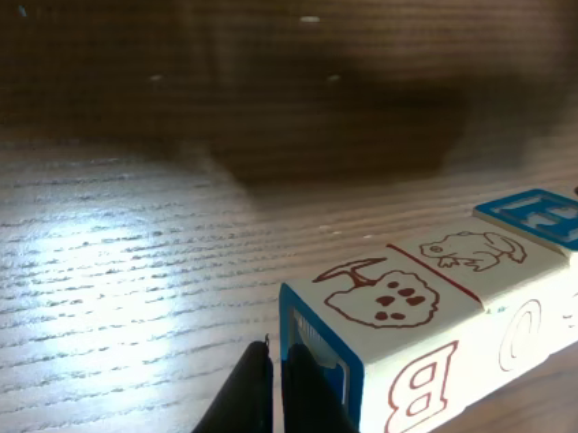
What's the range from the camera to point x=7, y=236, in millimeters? 110 millimeters
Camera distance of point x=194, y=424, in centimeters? 16.1 centimeters
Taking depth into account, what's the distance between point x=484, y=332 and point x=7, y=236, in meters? 0.114 meters
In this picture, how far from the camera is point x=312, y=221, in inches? 5.8 inches
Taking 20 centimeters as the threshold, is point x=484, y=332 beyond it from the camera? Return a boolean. false
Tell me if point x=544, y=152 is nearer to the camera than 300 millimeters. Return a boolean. true
